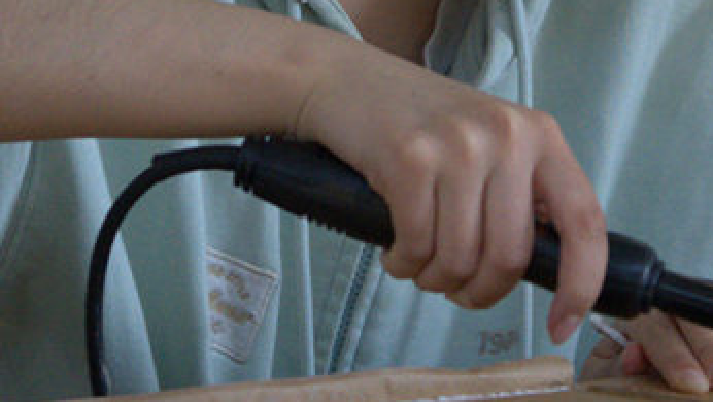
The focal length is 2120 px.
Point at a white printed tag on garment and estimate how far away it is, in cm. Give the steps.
Pixel: (235, 304)
Endpoints: (235, 258), (238, 361)
Size in the image = √((238 − 235)² + (361 − 258)²) = 103 px
Physical size ≈ 5.2 cm
Depth = focal length × physical size / size in the image = 2120 × 5.2 / 103 = 107.0 cm
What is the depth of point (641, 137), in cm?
122.3
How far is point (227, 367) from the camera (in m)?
1.056
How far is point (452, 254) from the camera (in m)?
0.738
